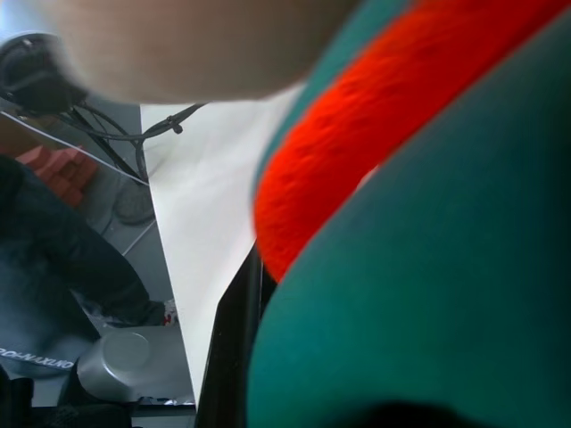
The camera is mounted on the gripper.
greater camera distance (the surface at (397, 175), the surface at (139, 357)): the surface at (139, 357)
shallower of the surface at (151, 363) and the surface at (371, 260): the surface at (371, 260)
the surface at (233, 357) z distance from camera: 7 centimetres
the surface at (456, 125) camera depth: 6 centimetres
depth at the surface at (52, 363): 74 centimetres
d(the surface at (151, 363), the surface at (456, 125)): 44 centimetres
